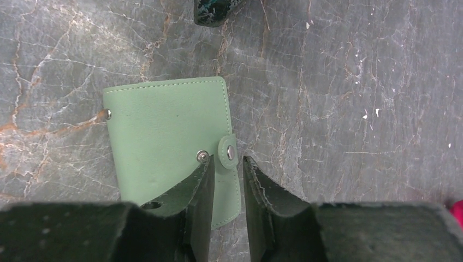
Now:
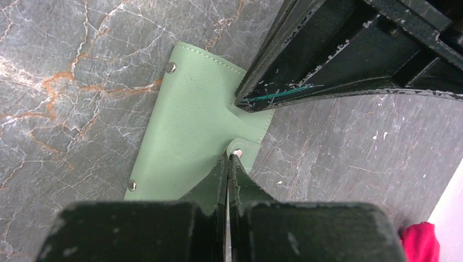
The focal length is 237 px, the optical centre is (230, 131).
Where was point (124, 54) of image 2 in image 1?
[61, 97]
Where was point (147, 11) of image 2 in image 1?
[74, 55]
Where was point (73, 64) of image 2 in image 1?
[14, 115]
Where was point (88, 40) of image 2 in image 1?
[23, 92]
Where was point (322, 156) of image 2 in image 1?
[308, 149]
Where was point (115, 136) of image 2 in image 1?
[70, 172]
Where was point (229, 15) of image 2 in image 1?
[155, 39]
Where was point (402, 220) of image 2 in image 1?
[442, 200]
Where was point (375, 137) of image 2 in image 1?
[366, 117]
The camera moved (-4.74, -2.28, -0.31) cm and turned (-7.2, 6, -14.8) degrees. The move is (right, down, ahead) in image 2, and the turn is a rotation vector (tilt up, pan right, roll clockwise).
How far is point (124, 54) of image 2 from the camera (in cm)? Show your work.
Same point in image 1: (61, 97)
Lens distortion: small
Corrected for the turn = (61, 97) rotated by (7.2, -6, 14.8) degrees = (33, 10)
Parallax in x = 33 - 124 = -91 px
Pixels from centre = 33 - 230 = -197 px
Depth = (focal length * move right - pixels from centre * move ahead) / parallax = (237 * (-4.74) - (-197) * (-0.31)) / (-91) = (-1123.38 - 61.07) / (-91) = -1184.45 / (-91) = 13.0 cm
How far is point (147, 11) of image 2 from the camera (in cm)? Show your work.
Same point in image 1: (74, 55)
Lens distortion: small
Corrected for the turn = (74, 55) rotated by (7.2, -6, 14.8) degrees = (57, -34)
Parallax in x = 57 - 147 = -90 px
Pixels from centre = 57 - 230 = -173 px
Depth = (focal length * move right - pixels from centre * move ahead) / parallax = (237 * (-4.74) - (-173) * (-0.31)) / (-90) = (-1123.38 - 53.63) / (-90) = -1177.01 / (-90) = 13.1 cm
